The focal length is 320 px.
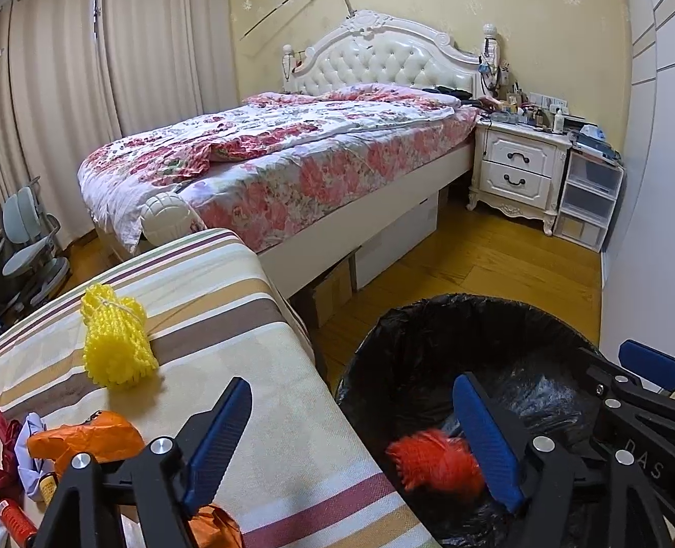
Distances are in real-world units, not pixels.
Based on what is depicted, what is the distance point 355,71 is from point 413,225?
1.538 meters

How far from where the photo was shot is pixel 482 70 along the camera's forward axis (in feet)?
4.876

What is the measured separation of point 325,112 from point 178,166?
67.6cm

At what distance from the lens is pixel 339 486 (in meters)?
0.117

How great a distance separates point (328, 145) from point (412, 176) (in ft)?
1.555

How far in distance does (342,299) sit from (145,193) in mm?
770

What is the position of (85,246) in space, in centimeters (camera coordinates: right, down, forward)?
(-215.3, -28.8, 202.7)

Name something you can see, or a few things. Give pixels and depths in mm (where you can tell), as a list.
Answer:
- dark red scrap [8, 461]
- small red tube [15, 522]
- orange crumpled wrapper [84, 440]
- table [296, 468]: 126 mm

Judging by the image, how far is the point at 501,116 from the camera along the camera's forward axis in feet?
4.656

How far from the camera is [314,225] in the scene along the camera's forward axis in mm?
823

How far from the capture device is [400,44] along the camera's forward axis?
5.704 ft

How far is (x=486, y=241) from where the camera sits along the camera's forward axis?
4.726 ft

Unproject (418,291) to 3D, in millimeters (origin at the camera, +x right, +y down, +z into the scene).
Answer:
(312, 64, 1188)

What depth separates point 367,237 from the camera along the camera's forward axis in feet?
3.454

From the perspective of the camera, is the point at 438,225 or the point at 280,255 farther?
the point at 438,225

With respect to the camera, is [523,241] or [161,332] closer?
[161,332]

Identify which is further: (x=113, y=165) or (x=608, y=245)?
(x=608, y=245)

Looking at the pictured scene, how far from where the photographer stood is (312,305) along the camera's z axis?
990 millimetres
